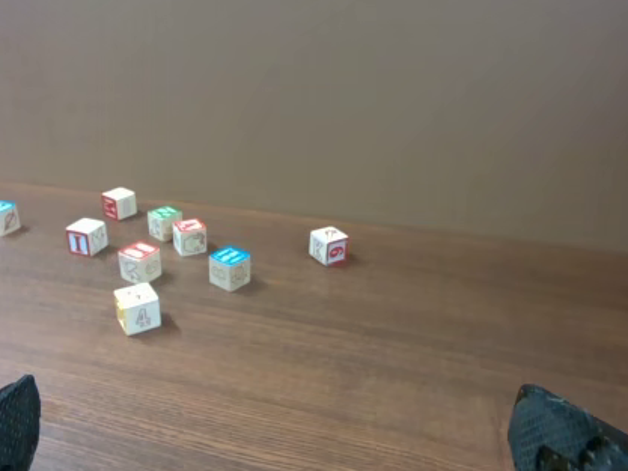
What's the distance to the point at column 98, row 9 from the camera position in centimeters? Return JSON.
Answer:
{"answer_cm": 57.4}
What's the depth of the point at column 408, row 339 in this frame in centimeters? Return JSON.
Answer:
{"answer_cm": 42.2}
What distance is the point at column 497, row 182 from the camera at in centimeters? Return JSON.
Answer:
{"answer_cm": 59.2}
